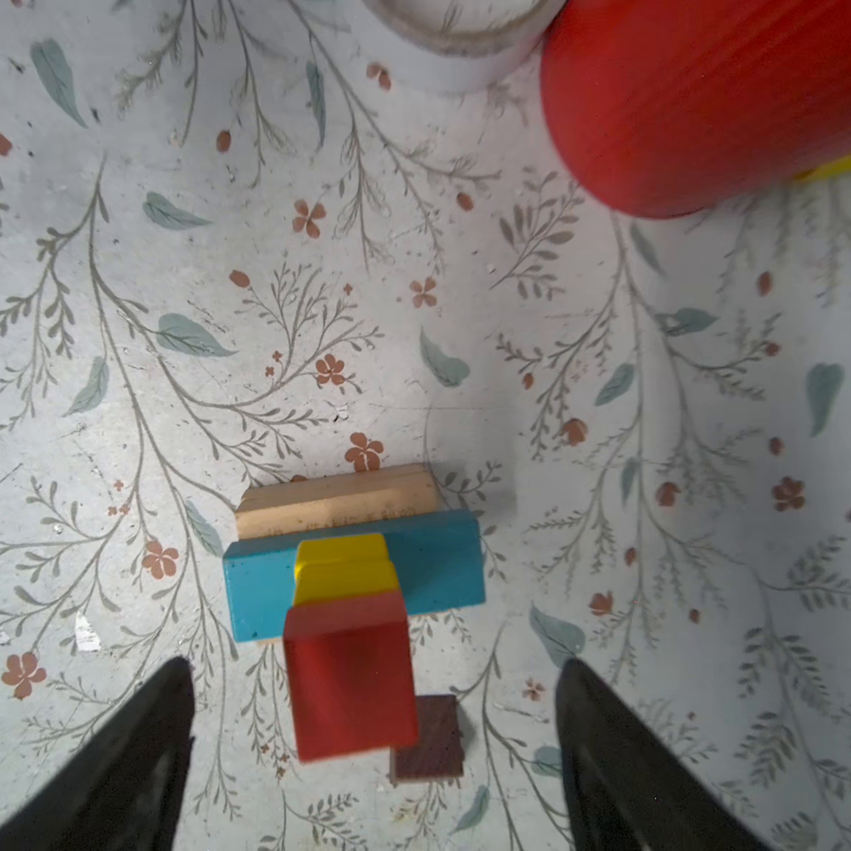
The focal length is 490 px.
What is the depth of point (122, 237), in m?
0.192
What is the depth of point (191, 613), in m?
0.210
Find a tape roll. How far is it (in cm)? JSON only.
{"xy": [452, 63], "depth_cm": 17.5}
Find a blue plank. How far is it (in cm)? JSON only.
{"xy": [432, 542], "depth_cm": 17.0}
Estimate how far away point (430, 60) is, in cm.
17.6
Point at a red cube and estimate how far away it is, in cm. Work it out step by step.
Pixel: (346, 639)
Edges: (289, 684), (410, 668)
Apparent size = sqrt((410 - 289)^2 + (684 - 668)^2) = 122 px
Real size: about 2.9 cm
Depth = focal length * real size / apparent size = 490 * 2.9 / 122 = 11.6 cm
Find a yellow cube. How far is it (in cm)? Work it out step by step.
Pixel: (346, 567)
Edges: (294, 574), (389, 559)
Apparent size = sqrt((389 - 294)^2 + (574 - 559)^2) = 96 px
Real size: about 2.8 cm
Depth = focal length * real size / apparent size = 490 * 2.8 / 96 = 14.3 cm
